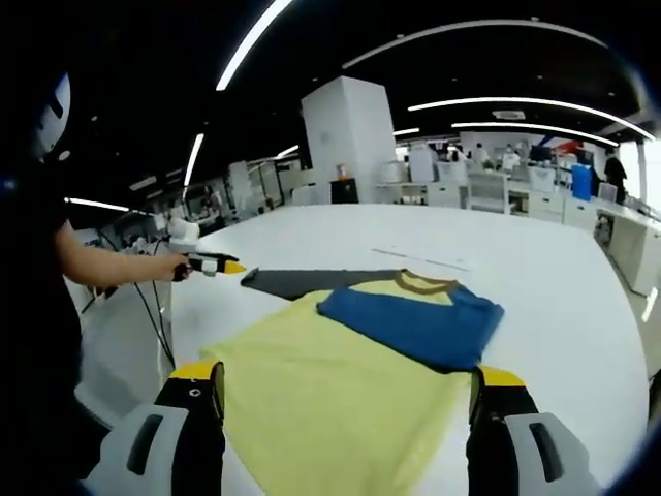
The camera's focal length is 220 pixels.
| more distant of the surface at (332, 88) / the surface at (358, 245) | surface at (332, 88) |
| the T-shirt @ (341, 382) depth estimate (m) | 0.24 |
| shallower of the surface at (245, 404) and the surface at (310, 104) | surface at (245, 404) |
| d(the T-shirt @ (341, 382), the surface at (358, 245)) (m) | 0.49 |
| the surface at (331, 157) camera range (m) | 3.05 |
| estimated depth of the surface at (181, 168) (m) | 4.23 |
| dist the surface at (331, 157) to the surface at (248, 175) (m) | 3.31 |
